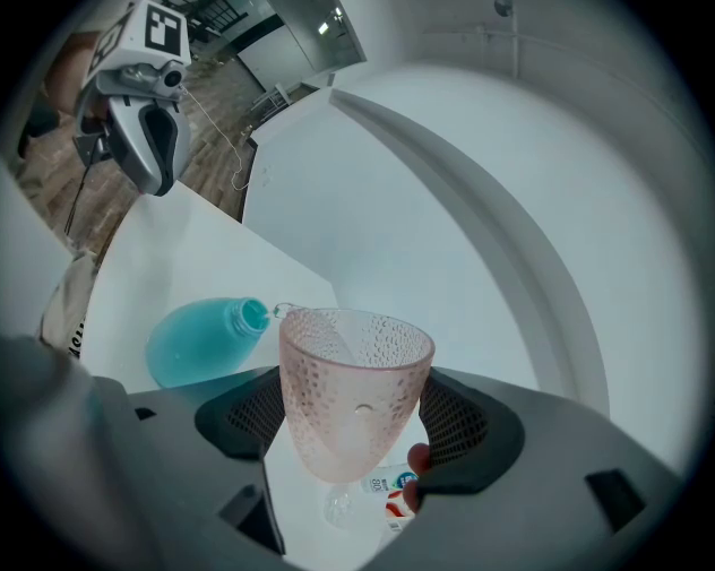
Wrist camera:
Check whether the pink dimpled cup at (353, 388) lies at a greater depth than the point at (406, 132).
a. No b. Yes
a.
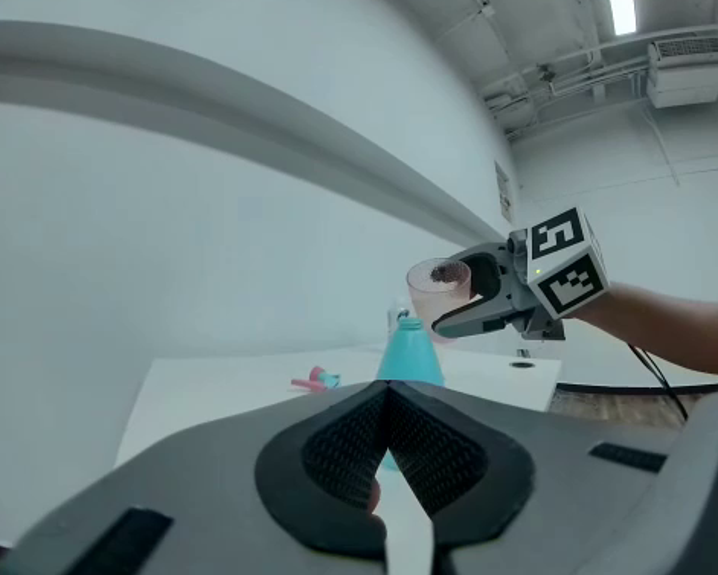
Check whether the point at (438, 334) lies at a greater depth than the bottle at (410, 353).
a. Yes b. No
a.
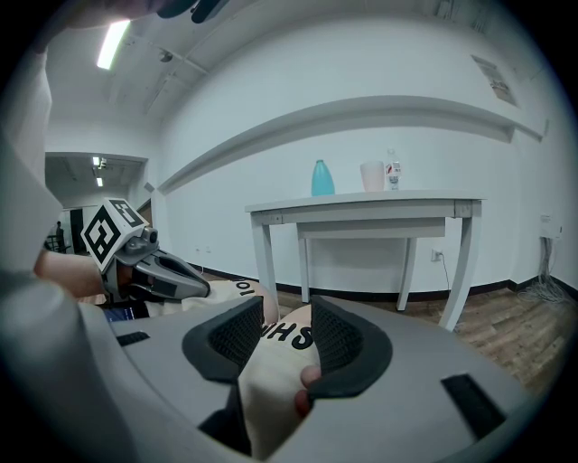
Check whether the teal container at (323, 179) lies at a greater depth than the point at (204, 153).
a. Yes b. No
b.
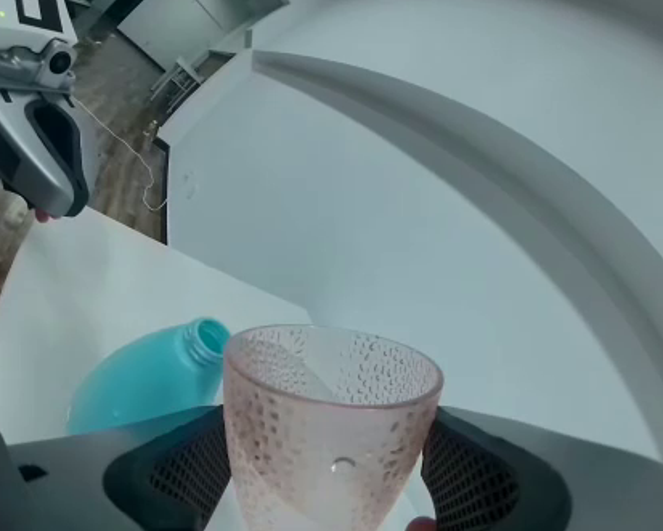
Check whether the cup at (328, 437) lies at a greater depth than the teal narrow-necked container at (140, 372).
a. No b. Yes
a.
